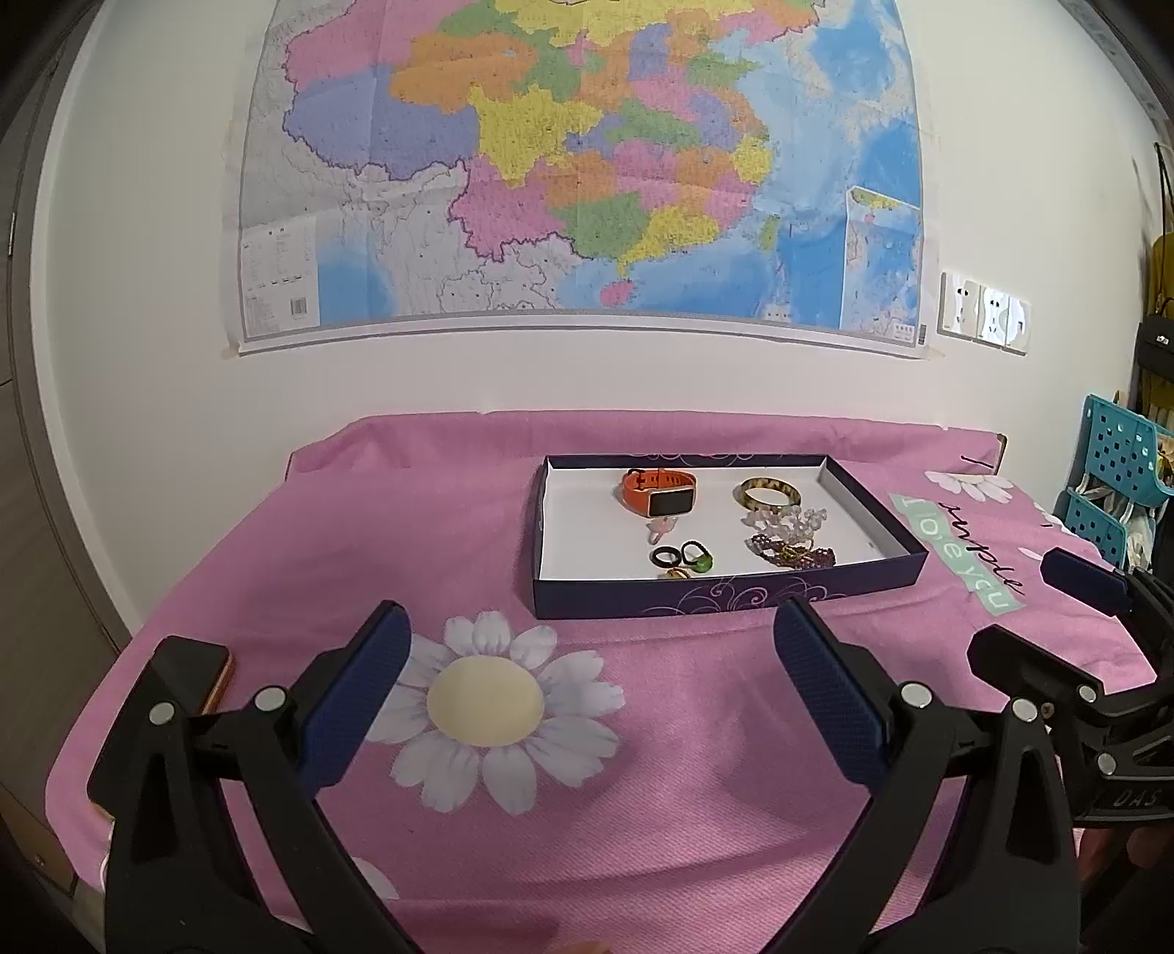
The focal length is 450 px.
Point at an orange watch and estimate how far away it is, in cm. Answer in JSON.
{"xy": [658, 492], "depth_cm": 37.2}
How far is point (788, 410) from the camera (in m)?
0.521
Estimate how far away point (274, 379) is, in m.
0.484
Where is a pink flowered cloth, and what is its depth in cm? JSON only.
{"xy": [650, 793], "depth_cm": 16.6}
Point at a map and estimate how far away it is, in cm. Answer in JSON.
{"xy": [621, 160], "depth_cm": 39.5}
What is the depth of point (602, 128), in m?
0.377
